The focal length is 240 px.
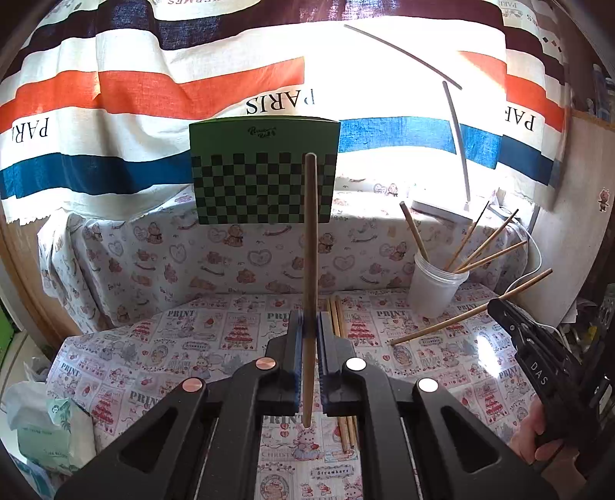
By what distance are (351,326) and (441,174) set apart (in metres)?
0.35

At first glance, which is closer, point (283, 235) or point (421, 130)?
point (283, 235)

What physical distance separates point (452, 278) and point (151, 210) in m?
0.47

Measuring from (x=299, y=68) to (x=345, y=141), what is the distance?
0.523 feet

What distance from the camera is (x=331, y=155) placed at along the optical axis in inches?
10.05

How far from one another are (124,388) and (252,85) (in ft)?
1.51

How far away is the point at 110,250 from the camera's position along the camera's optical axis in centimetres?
30.9

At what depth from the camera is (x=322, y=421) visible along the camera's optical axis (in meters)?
0.22

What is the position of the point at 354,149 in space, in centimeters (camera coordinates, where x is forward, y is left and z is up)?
(39.1, -8.9, 19.5)

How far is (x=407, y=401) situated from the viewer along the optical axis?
0.205 feet

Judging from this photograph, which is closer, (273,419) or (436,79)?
(273,419)

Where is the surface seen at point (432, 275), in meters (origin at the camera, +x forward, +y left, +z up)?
(0.311, -0.185, -0.028)

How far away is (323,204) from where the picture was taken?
0.29m

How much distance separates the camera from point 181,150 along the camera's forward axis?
11.65 inches

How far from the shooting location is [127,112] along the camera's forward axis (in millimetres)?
204

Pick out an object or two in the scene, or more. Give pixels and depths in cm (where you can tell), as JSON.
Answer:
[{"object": "cup", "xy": [436, 289], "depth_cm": 31.8}, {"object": "green checkered box", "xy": [265, 173], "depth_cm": 25.9}, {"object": "wooden chopstick", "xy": [310, 246]}]

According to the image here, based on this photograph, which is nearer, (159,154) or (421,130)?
(159,154)

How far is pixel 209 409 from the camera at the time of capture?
0.06m
